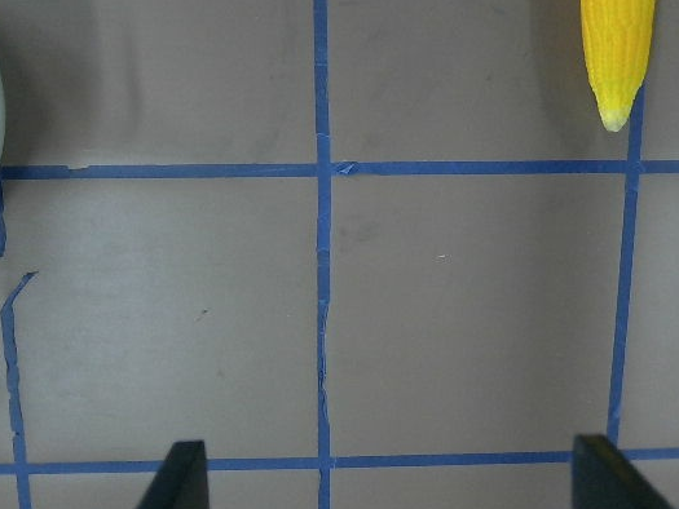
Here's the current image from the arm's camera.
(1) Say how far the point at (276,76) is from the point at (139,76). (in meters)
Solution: Approximately 0.099 m.
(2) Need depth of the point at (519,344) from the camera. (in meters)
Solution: Approximately 0.484 m.
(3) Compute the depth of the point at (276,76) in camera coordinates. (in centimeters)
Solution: Approximately 43.5 cm.
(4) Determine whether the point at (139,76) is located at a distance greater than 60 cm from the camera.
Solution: No.
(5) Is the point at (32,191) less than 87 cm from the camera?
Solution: Yes.
